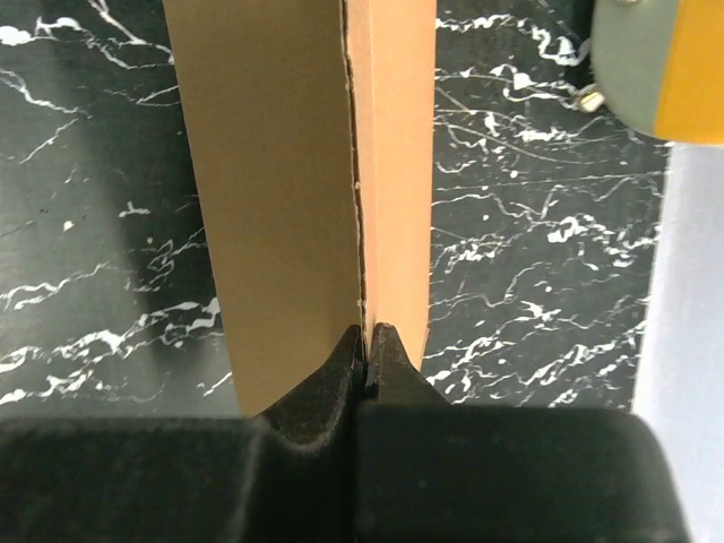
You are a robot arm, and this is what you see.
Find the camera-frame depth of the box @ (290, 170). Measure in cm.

14.2 cm

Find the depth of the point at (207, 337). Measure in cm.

34.3 cm

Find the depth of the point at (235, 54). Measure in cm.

13.8 cm

